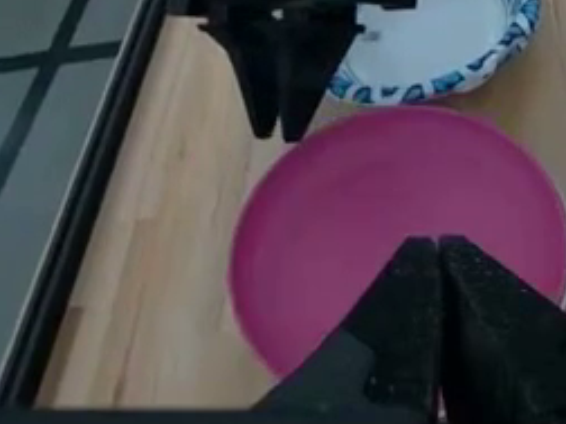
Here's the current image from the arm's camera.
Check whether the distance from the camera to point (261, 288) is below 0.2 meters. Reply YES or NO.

NO

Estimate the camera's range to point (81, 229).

Around 0.621 meters.

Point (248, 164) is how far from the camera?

Depth: 0.609 meters.

